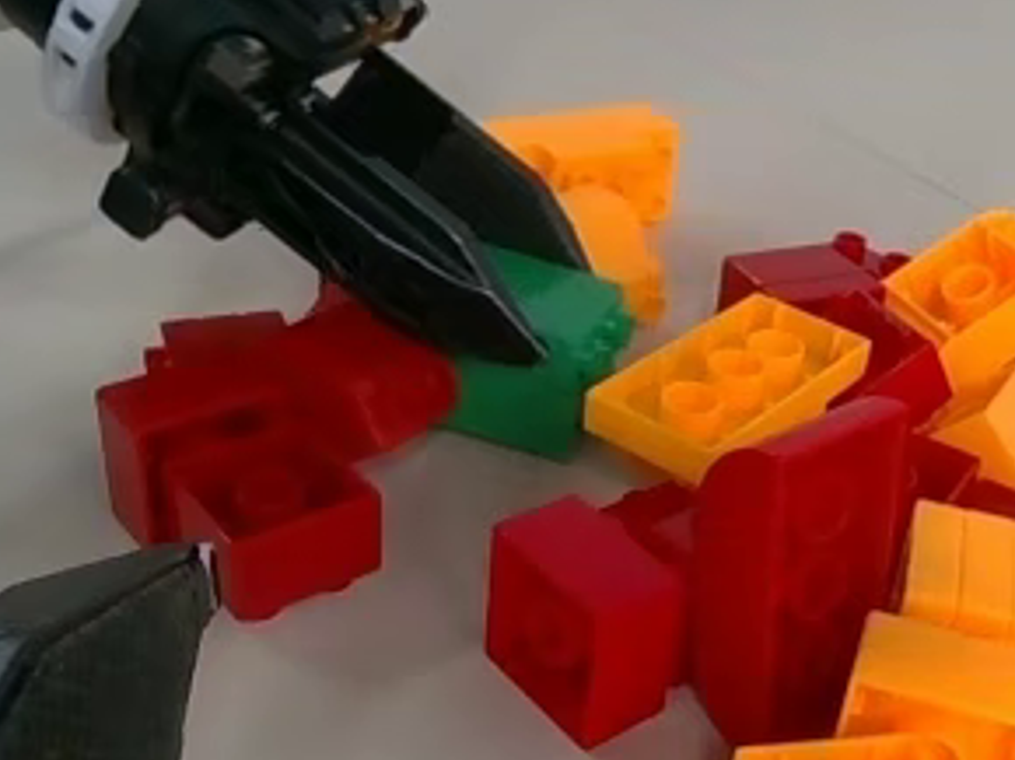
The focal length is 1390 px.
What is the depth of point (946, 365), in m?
0.319
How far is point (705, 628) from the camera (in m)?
0.245
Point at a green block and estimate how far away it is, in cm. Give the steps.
Pixel: (505, 404)
Edges: (515, 445), (566, 267)
Span in pixels = sqrt((566 - 515)^2 + (445 - 267)^2) = 185 px
Physical span ≈ 4.1 cm
Depth = focal length * physical span / span in pixels = 1390 * 4.1 / 185 = 30.8 cm
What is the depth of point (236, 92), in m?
0.266
